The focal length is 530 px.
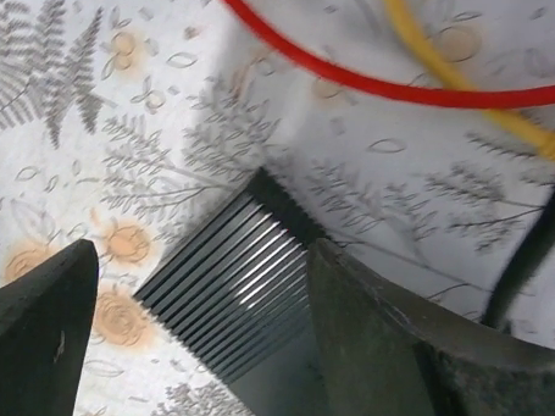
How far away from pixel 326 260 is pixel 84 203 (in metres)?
0.134

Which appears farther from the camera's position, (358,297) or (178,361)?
(178,361)

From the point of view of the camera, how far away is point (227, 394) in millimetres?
239

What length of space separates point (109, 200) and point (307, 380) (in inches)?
4.21

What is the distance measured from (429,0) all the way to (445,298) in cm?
10.4

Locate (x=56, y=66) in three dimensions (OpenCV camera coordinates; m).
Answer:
(-0.090, -0.057, 0.202)

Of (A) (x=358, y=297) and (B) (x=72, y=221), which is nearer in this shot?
(A) (x=358, y=297)

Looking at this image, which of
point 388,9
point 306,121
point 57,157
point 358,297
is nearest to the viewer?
point 358,297

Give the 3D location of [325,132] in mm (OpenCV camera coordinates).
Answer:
(16, -27, 192)

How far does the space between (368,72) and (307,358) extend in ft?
0.333

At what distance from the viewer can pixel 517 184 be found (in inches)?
7.32

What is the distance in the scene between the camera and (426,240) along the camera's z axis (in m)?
0.198

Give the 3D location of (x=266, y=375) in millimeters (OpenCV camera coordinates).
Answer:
(-5, 61, 198)

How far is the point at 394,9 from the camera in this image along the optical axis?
170 mm

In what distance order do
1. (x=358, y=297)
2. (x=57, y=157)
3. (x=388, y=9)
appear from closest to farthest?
(x=358, y=297) → (x=388, y=9) → (x=57, y=157)

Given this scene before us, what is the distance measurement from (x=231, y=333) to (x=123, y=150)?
0.084 metres

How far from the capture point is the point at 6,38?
20.2cm

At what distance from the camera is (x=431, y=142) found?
0.186 meters

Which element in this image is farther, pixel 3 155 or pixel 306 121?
pixel 3 155

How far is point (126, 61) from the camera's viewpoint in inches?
7.73

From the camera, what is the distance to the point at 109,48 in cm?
19.6

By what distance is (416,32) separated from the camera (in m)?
0.171

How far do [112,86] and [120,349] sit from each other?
0.404ft
